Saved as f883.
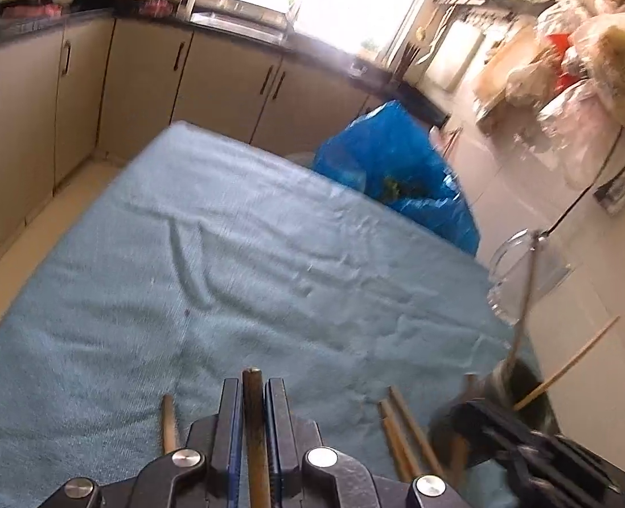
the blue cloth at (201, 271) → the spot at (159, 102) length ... 1.336 m
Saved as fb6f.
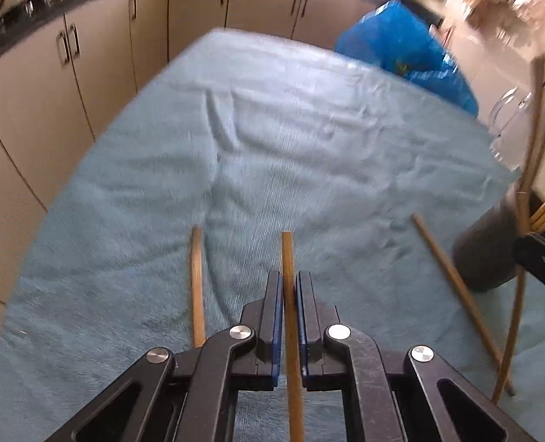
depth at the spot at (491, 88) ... 0.585 m
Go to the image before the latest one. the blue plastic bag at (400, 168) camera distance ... 0.843 m
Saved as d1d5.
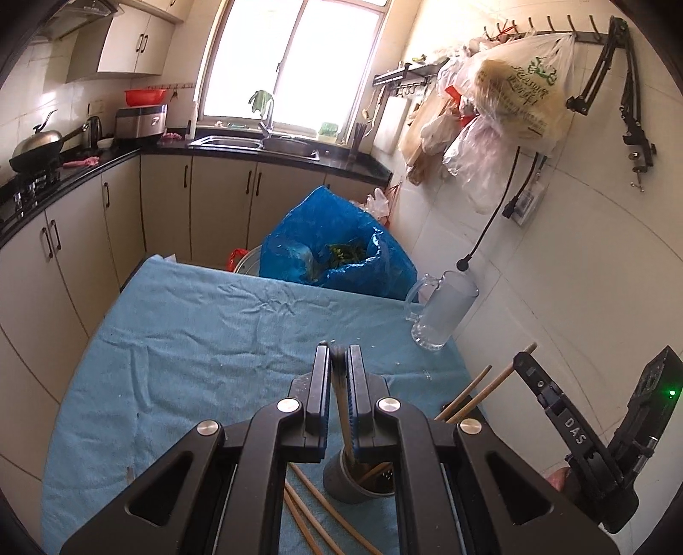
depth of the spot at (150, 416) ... 0.247 m
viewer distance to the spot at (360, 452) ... 0.065 m
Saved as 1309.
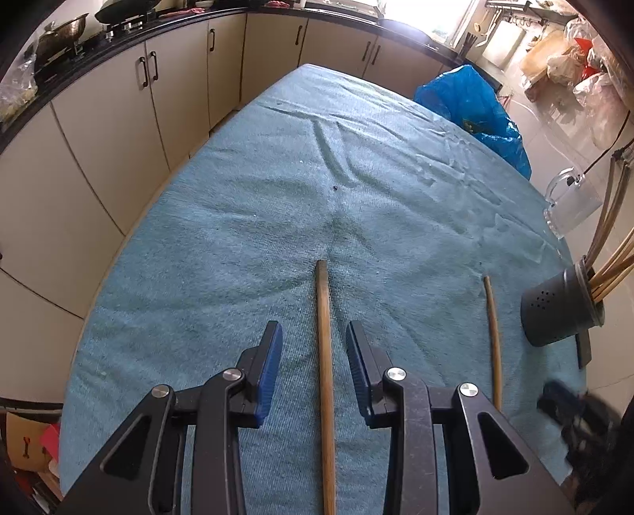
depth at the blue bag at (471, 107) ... 0.517 m
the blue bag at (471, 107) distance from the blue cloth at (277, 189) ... 0.738 m
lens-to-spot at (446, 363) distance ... 0.162 m
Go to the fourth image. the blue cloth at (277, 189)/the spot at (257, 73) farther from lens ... the spot at (257, 73)
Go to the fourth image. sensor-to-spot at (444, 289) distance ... 0.191 m
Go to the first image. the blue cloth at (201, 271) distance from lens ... 0.311 m
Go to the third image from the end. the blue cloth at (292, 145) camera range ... 0.268 m
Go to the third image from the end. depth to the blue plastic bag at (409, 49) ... 0.581 m
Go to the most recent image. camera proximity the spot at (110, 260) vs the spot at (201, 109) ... the spot at (110, 260)
